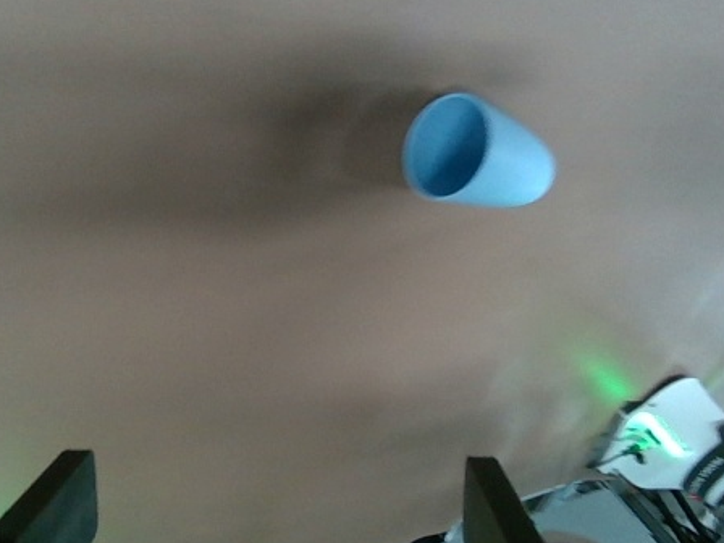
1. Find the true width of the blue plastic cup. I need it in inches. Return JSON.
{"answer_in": 2.8}
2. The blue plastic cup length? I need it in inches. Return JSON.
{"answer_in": 4.8}
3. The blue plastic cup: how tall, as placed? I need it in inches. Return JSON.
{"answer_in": 3.0}
